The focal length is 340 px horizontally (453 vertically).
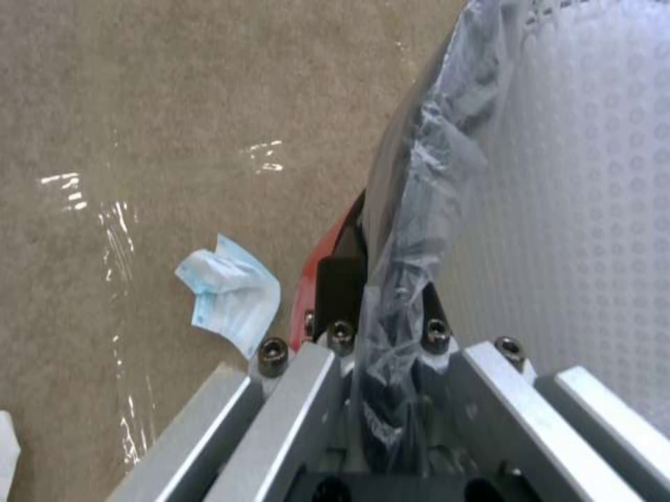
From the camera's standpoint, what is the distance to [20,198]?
41.1 cm

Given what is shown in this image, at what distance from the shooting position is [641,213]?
151 millimetres

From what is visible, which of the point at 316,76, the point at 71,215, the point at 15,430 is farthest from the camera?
the point at 316,76

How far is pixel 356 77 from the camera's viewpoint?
65.1 centimetres

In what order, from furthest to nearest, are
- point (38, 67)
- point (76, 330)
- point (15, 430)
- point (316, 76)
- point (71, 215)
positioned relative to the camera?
point (316, 76), point (38, 67), point (71, 215), point (76, 330), point (15, 430)

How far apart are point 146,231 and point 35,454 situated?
0.684 ft

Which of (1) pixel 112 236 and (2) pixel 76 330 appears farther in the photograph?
(1) pixel 112 236

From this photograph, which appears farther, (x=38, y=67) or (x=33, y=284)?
(x=38, y=67)

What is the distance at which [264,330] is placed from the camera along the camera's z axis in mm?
437

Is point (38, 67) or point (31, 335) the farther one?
point (38, 67)

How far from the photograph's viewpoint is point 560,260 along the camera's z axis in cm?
16.4

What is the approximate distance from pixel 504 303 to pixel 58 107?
0.573 m

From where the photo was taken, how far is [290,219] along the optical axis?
0.511 metres

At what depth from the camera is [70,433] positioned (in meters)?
0.352

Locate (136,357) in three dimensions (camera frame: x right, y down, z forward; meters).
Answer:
(-0.231, 0.093, 0.393)

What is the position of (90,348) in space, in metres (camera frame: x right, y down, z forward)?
(-0.277, 0.083, 0.382)

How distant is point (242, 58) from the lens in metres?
0.584

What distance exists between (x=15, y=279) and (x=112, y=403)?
6.11 inches

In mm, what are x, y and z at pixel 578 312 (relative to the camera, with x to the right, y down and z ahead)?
(119, 23, 166)

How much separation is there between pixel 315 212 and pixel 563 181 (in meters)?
0.395

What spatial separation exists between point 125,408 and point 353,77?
1.770ft

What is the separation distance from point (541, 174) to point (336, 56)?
0.566m

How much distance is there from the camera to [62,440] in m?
0.348
